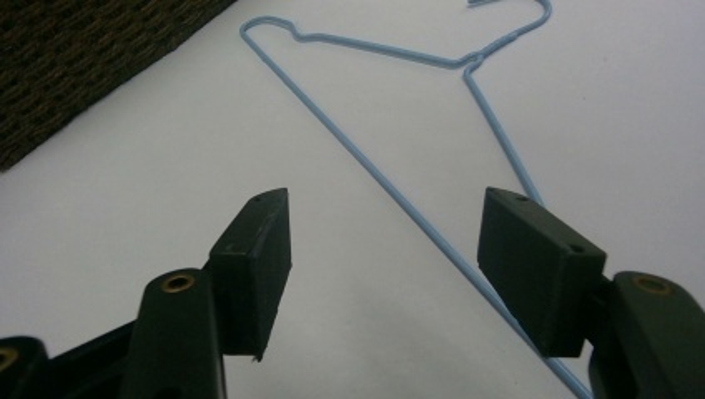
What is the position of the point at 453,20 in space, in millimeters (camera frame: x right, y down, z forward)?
(82, -145, 291)

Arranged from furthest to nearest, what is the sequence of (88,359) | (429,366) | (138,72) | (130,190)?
(138,72) → (130,190) → (429,366) → (88,359)

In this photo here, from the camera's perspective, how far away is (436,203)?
0.21 m

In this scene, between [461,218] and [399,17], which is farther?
[399,17]

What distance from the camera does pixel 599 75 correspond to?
0.768 ft

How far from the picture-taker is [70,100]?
0.32 metres

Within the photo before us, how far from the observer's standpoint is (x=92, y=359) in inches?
2.40

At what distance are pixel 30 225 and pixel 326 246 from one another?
0.24 meters

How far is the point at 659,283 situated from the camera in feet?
0.21

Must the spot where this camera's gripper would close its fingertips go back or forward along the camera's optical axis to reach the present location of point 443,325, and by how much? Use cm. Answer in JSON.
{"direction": "forward", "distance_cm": 6.5}

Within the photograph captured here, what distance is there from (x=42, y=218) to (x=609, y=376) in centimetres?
35.3

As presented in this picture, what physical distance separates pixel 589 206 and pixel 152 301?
20.8 cm

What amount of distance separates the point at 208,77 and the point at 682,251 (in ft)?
1.15

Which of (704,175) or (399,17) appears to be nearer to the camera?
(704,175)

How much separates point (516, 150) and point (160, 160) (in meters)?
0.26

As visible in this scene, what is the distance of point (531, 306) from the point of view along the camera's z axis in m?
0.08

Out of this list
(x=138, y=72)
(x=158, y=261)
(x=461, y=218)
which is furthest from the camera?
(x=138, y=72)

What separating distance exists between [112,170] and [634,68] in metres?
0.38

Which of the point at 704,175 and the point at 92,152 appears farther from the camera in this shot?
the point at 92,152

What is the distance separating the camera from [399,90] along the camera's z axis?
26.5 cm

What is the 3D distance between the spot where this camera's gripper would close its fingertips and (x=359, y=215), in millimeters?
107

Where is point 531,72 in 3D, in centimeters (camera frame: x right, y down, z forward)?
(12.3, -8.7, 24.7)

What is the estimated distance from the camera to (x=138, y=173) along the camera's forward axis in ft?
0.91

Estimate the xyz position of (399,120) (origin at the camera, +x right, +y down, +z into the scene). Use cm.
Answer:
(3.3, -5.4, 25.1)

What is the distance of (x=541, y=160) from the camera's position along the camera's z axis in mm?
212

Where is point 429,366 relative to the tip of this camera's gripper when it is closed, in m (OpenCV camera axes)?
(0.028, 0.072, 0.057)

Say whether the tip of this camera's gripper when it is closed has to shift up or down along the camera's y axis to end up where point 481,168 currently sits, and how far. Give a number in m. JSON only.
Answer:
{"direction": "up", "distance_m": 0.025}
